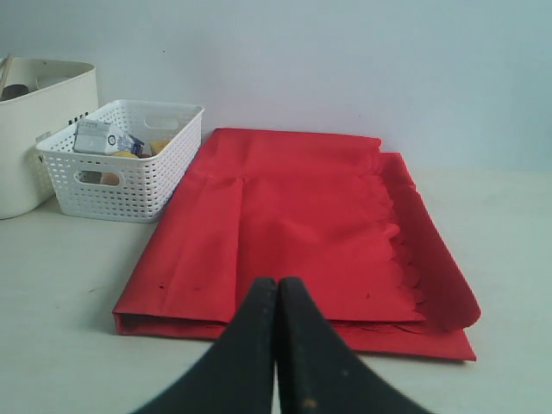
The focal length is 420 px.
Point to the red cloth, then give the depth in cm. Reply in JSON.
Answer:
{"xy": [293, 224], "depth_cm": 49.5}

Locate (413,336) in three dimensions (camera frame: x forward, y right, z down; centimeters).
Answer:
(36.1, 11.8, 12.3)

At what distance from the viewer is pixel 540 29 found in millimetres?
580

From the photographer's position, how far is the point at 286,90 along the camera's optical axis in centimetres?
64.9

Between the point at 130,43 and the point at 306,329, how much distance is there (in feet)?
2.097

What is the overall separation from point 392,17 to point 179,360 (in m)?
0.506

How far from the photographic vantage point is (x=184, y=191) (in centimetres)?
54.6

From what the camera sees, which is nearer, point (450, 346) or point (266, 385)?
point (266, 385)

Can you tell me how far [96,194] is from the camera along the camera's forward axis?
1.655ft

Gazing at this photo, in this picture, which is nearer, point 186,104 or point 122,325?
point 122,325

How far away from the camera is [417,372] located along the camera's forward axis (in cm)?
34.1

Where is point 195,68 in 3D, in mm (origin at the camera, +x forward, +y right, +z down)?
(645, -119, -184)

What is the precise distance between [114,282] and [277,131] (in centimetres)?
35.9

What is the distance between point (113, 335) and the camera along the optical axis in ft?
1.183

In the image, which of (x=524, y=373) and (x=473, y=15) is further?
(x=473, y=15)

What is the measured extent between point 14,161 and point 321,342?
1.666 ft

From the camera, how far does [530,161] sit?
67.6 centimetres

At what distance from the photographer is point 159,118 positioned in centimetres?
67.2
